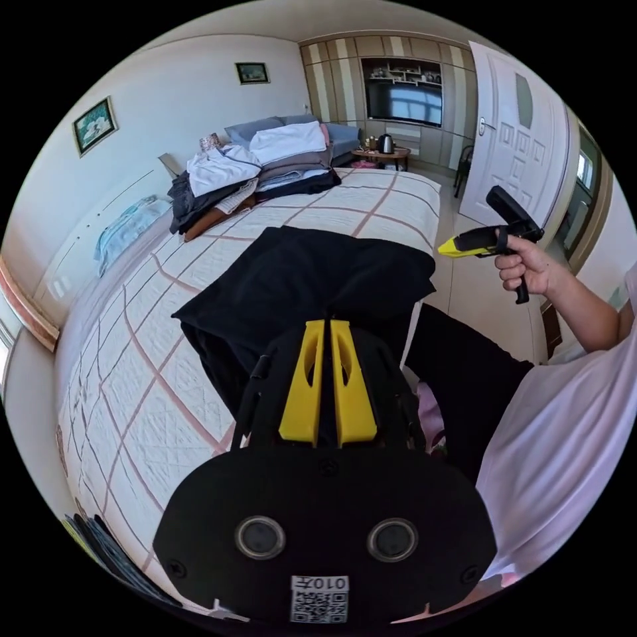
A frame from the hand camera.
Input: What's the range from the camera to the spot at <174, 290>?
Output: ~386 millimeters
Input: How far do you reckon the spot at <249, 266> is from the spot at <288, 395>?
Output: ~334 millimeters
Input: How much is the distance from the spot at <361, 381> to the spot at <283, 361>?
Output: ~38 millimeters
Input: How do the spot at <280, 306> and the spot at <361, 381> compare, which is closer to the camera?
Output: The spot at <361, 381>
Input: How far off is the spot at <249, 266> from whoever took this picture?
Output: ~346 millimeters
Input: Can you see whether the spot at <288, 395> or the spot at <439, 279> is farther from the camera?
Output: The spot at <439, 279>
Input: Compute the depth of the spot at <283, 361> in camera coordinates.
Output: ~89 millimeters
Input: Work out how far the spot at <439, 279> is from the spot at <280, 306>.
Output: ~1251 millimeters
